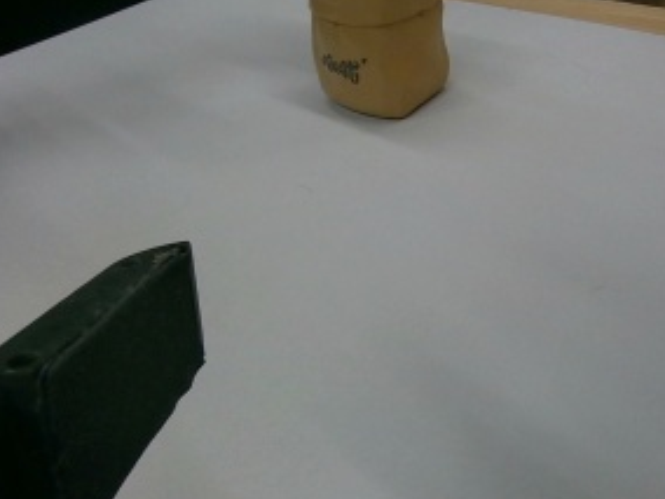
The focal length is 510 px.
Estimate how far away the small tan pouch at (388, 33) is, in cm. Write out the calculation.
Actual size ≈ 7.5 cm
Edges: (313, 41), (441, 28)
Size in pixels = √((441 - 313)² + (41 - 28)²) = 129 px
Depth = focal length · actual size / size in pixels = 510 · 7.5 / 129 = 29.7 cm
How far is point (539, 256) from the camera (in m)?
0.209
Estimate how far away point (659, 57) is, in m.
0.320
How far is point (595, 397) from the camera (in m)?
0.161
